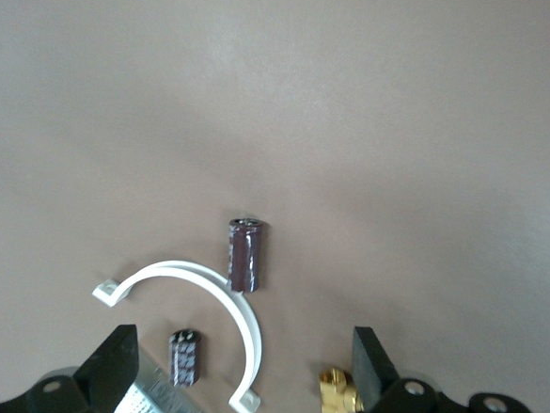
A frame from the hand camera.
To center the gripper on the white curved clamp at x=244, y=402, go left or right?
Left
Exercise: find the lateral displacement from the fingertips to the brass fitting at x=341, y=401.
Right: 75 mm
Along the gripper's axis, how far is the brass fitting at x=341, y=401 ahead of the jaws?
143 mm
Relative move from jaws to the dark brown cylindrical capacitor at x=244, y=230?
Left: 10 mm, up: 31 mm, forward: 150 mm
